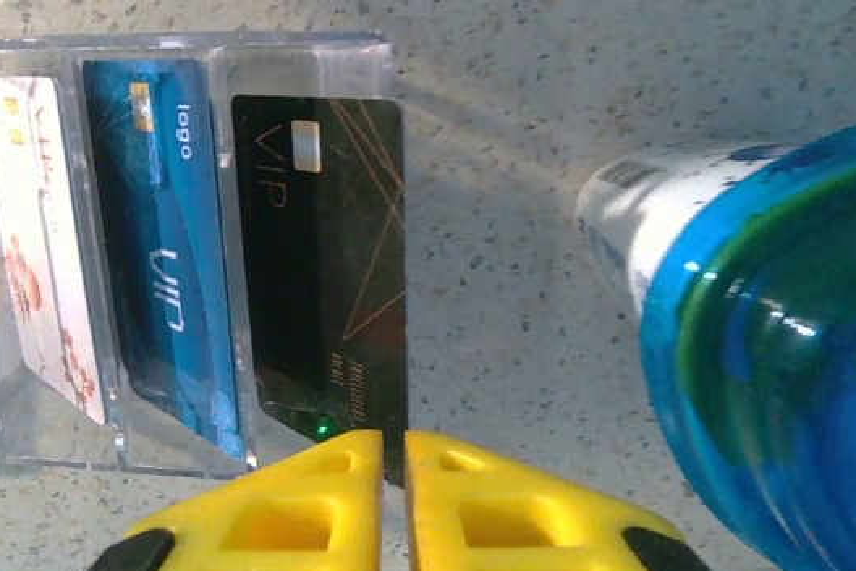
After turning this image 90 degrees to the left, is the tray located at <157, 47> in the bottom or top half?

bottom

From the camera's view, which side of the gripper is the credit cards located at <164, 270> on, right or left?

left

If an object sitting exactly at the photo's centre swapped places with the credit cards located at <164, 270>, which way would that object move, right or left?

left

